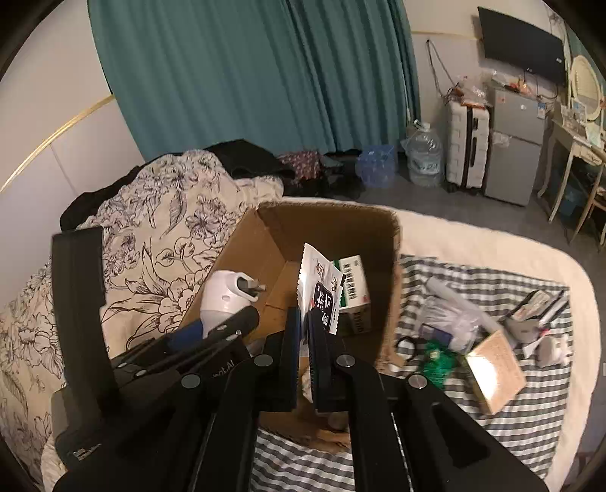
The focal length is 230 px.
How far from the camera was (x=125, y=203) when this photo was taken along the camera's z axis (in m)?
0.394

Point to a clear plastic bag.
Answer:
[451,318]

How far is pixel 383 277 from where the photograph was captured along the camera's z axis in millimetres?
360

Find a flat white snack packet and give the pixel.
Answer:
[320,288]

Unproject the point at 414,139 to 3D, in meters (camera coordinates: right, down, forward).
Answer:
(0.753, -0.775, 1.304)

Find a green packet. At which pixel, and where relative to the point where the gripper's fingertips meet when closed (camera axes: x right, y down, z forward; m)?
(436, 360), offset (0.173, 0.101, 0.117)

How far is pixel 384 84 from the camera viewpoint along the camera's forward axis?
4.581 feet

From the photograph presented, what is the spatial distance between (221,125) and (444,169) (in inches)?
58.94

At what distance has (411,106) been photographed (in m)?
1.435

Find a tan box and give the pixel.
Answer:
[494,371]

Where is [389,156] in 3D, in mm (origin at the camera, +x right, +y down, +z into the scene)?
(625, -711, 1507)

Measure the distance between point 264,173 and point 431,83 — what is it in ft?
5.185

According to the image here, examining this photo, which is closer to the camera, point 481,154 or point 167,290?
point 167,290

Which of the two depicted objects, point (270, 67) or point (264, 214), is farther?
point (270, 67)

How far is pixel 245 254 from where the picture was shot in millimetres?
349

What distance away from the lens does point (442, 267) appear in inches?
13.15

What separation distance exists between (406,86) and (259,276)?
6.093 ft

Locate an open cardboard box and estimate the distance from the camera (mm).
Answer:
(383, 242), 307 mm

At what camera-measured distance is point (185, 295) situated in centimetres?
33.2

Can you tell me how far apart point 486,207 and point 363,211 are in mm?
1499

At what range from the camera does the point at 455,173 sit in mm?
1261

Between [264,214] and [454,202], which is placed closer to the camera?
[264,214]

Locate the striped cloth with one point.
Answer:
(523,416)
